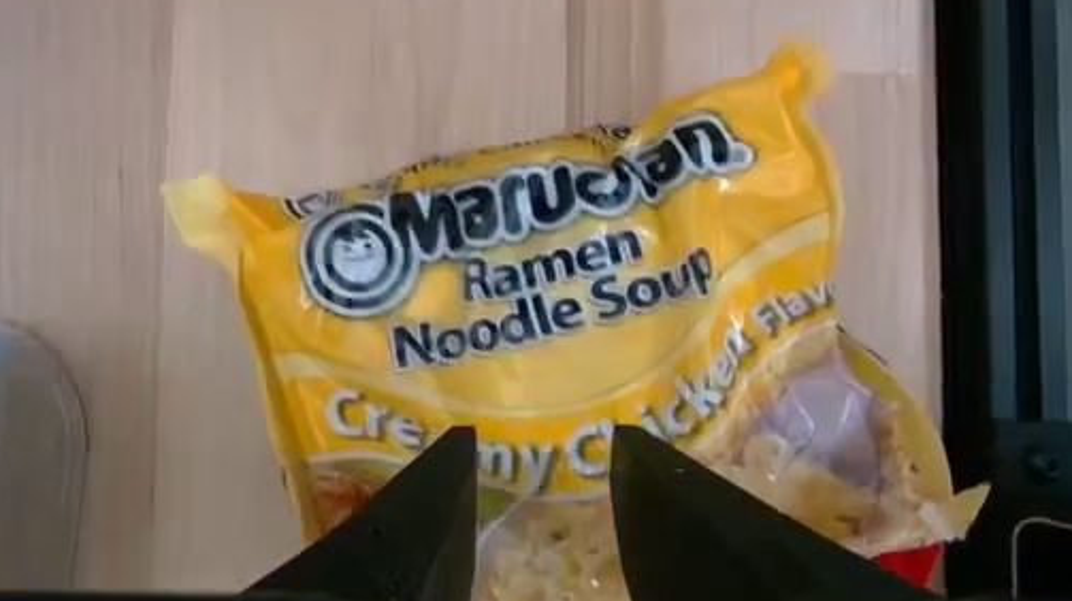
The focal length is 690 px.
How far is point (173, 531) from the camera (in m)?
0.16
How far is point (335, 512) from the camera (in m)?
0.13
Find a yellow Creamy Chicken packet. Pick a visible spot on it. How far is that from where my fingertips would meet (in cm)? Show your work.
Where the fingertips would meet: at (541, 452), depth ≈ 11.0 cm
Yellow Creamy Chicken packet: at (578, 369), depth ≈ 13.2 cm
Forward = object depth - fingertip depth = 13.2 - 11.0 = 2.2 cm
Right of the fingertips ≈ 0.9 cm
Down from the fingertips ≈ -1.2 cm
Total distance = sqrt(forward^2 + right^2 + down^2) = sqrt(2.2^2 + 0.9^2 + (-1.2)^2) = 2.7 cm
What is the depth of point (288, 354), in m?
0.13
